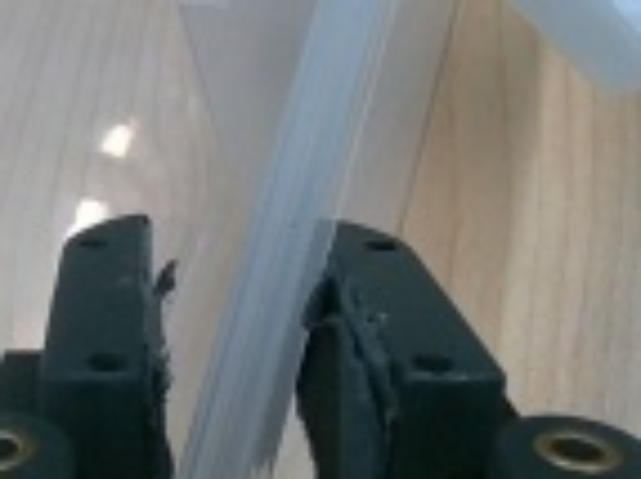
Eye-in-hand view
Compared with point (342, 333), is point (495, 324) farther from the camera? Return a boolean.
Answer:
True
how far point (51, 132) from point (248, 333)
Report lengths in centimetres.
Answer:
14.1
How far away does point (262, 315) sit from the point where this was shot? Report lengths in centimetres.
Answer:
9.4
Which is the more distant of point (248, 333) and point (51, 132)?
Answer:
point (51, 132)
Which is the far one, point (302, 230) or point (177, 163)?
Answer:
point (177, 163)
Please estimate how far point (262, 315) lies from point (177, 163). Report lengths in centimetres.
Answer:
12.4
